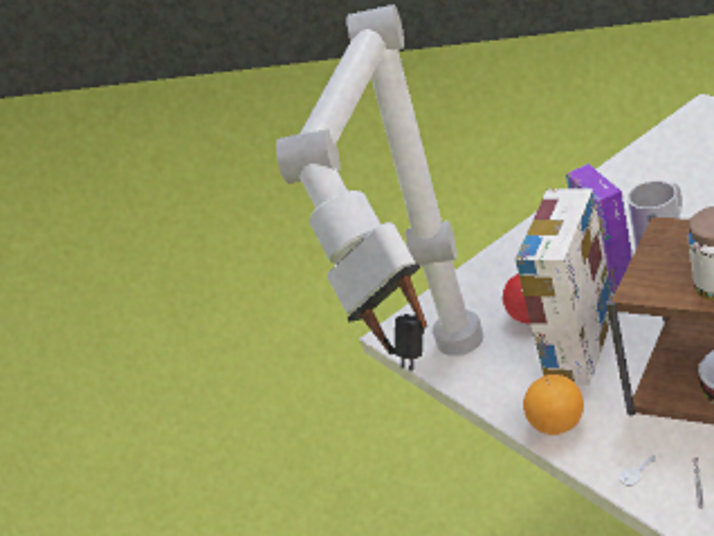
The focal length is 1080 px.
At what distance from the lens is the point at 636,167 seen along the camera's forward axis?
5.907 ft

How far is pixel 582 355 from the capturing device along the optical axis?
1.391m

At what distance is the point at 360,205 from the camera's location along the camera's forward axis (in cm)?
121.1

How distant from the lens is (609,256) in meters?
1.514

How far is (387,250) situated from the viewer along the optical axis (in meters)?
1.174

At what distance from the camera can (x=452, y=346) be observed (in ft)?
5.026

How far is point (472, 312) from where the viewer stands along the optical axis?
155.8cm

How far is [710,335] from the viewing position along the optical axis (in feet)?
4.619
